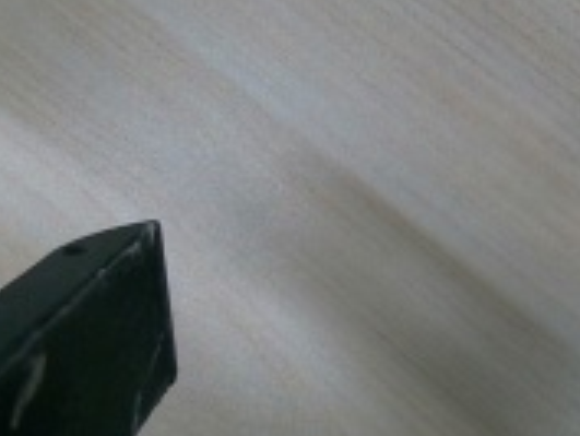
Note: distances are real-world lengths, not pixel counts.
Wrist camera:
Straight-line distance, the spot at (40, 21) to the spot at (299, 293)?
Around 0.073 m.

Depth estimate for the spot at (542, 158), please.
0.132 m, roughly.

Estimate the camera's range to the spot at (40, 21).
0.150 m or so.

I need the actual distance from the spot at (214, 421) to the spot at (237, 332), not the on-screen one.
Looks like 0.019 m.

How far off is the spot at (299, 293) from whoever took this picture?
Looks like 0.145 m.

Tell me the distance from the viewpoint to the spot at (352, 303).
The camera is 0.143 m from the spot at (352, 303).

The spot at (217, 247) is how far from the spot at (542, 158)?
About 0.066 m, straight-line.

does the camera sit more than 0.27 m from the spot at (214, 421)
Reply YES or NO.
NO.

